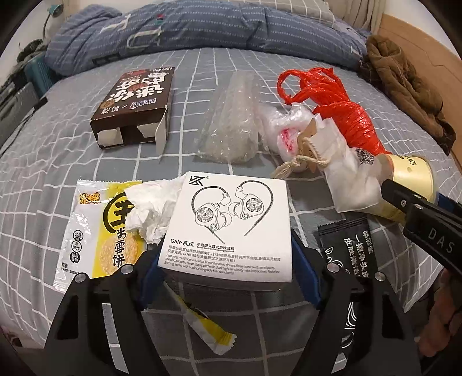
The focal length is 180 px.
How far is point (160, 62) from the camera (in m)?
0.417
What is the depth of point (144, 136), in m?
0.175
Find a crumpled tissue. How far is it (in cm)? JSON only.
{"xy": [150, 211], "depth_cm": 11.2}
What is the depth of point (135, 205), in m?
0.119
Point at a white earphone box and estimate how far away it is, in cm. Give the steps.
Pixel: (227, 225)
Edge pixels: (170, 221), (290, 233)
Size in pixels = √((290 - 170)² + (233 - 221)²) = 121 px
Physical size ≈ 6.8 cm
Depth = focal length · physical size / size in pixels = 180 · 6.8 / 121 = 10.1 cm
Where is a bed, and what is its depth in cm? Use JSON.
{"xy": [281, 62], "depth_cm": 47.5}
